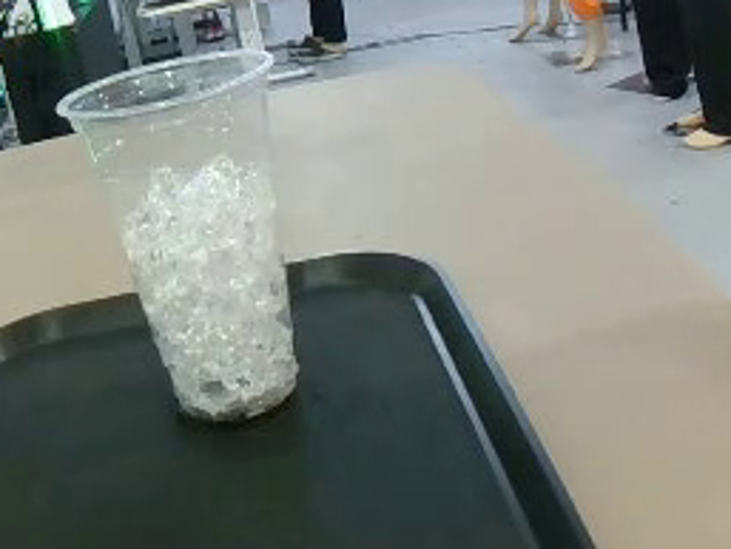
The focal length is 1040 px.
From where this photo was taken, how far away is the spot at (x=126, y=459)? 41.7 cm
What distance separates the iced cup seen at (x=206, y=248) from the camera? 39.5 cm
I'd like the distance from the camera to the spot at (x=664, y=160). 314.9 cm
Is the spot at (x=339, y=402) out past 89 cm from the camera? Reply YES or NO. NO
